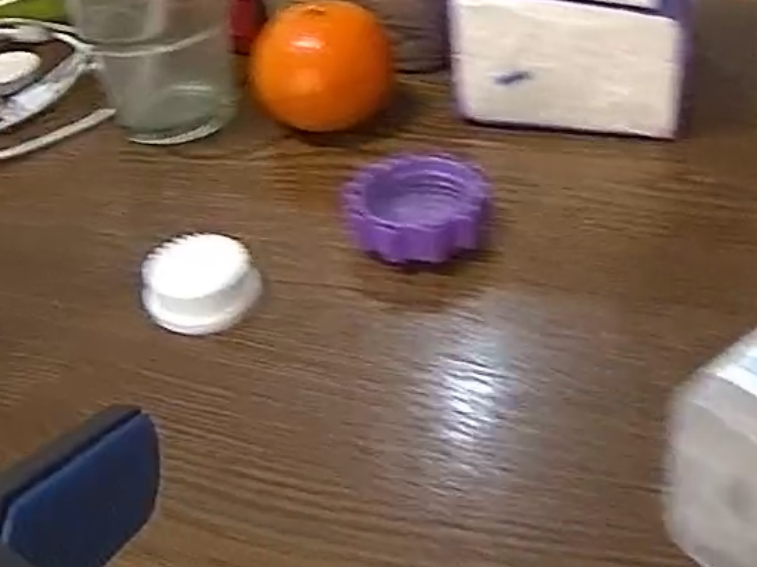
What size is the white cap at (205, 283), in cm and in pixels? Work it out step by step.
Physical span ≈ 4.4 cm
Edges: (143, 283), (260, 283)
Span in pixels = 260 − 143 = 117 px
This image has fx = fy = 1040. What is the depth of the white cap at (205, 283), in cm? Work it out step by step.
Depth = focal length × physical span ÷ span in pixels = 1040 × 4.4 ÷ 117 = 39.1 cm
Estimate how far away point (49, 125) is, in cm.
50.8
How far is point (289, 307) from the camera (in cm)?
37.5
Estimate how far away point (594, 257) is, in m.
0.393
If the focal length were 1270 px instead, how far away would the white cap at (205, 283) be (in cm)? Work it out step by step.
Depth = focal length × physical span ÷ span in pixels = 1270 × 4.4 ÷ 117 = 47.8 cm
